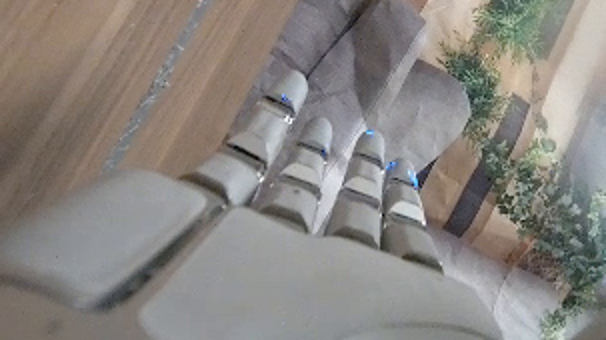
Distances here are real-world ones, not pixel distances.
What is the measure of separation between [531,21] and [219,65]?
1.417ft

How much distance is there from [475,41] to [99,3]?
1.546ft

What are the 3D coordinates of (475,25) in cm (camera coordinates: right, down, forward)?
(22.9, -17.8, 54.6)

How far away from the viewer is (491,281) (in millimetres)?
559

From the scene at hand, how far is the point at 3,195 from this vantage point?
8.29 inches

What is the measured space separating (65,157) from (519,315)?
1.768ft

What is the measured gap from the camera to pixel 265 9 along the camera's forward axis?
443mm

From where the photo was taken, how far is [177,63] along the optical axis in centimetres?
30.8

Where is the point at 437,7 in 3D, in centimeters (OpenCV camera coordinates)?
(17.6, -19.8, 54.7)

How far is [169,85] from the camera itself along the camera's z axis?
31.5cm

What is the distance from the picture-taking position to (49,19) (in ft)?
0.586

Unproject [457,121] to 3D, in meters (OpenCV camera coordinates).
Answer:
(0.198, -0.058, 0.540)

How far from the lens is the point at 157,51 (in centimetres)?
27.1

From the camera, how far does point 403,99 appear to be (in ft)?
1.824

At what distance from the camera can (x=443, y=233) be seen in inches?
22.11

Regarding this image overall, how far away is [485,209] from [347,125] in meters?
0.205

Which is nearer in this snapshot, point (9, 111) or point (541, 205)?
point (9, 111)

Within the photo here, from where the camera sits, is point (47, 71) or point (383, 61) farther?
point (383, 61)

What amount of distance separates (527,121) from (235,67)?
369 millimetres

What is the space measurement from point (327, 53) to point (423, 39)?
12.6cm

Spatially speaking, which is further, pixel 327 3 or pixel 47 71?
pixel 327 3
